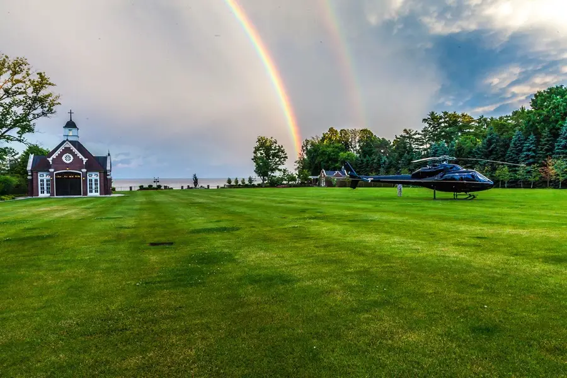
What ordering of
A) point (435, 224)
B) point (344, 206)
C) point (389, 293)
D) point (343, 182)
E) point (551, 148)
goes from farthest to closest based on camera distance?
1. point (343, 182)
2. point (551, 148)
3. point (344, 206)
4. point (435, 224)
5. point (389, 293)

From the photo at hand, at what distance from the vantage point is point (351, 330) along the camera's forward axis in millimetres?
3543

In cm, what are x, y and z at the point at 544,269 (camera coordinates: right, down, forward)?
(450, 139, 553)

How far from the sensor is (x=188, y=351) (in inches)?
125

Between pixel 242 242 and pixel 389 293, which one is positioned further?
pixel 242 242

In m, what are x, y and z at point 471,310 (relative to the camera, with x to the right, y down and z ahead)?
(2.34, 1.52, 3.99)

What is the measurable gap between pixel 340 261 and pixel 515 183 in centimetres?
6349

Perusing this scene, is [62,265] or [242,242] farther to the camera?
[242,242]

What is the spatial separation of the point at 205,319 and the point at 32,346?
175cm

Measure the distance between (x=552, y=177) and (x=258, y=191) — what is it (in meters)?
44.1

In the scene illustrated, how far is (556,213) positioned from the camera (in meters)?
13.4

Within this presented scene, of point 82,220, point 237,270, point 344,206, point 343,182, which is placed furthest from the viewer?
point 343,182

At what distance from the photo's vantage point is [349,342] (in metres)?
3.29

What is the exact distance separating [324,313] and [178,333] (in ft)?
5.69

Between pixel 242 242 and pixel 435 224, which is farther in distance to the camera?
pixel 435 224

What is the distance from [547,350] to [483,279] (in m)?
2.19

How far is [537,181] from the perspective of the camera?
175 ft

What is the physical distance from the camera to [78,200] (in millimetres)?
30812

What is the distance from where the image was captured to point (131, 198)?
33.0 metres

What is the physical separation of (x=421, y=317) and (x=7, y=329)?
190 inches

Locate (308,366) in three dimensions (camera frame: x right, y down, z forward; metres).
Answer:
(0.23, 1.61, 2.91)

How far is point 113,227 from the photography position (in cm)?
1153

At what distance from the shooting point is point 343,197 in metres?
28.2
